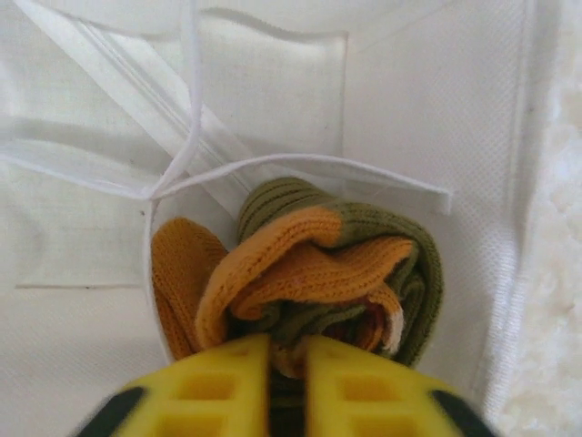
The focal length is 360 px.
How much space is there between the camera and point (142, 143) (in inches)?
6.22

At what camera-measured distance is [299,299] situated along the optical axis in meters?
0.076

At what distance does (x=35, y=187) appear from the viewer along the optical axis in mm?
150

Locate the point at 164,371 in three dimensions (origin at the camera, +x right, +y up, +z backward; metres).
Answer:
(-0.024, -0.030, -0.070)

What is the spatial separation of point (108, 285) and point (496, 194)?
158 millimetres

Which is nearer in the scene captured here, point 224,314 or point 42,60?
point 224,314

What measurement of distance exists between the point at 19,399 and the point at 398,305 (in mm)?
178

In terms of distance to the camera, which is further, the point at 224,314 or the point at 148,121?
the point at 148,121

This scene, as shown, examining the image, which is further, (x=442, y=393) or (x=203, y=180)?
(x=203, y=180)

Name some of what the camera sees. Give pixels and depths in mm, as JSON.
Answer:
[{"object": "green sock", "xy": [318, 273], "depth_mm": 77}]

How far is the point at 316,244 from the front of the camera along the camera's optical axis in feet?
0.275

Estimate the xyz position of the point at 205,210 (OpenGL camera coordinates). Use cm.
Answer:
(-3.7, 0.5, -16.9)

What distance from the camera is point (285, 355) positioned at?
0.277 ft

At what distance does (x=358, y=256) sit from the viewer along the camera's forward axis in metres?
0.082

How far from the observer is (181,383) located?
6.8 cm

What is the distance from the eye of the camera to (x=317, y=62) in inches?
6.73

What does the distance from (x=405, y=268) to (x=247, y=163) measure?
10.0cm

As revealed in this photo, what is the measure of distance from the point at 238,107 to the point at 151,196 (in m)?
0.056
